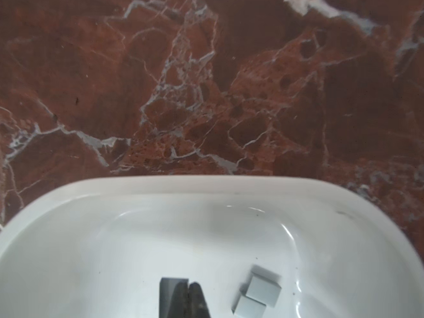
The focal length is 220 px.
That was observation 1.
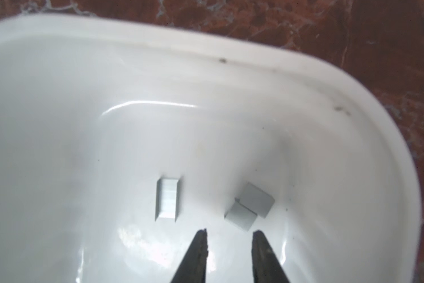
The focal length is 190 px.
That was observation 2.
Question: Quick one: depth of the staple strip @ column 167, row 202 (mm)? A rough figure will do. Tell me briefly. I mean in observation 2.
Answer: Close to 119 mm.

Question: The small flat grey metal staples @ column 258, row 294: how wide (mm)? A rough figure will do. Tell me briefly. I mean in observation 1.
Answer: roughly 19 mm

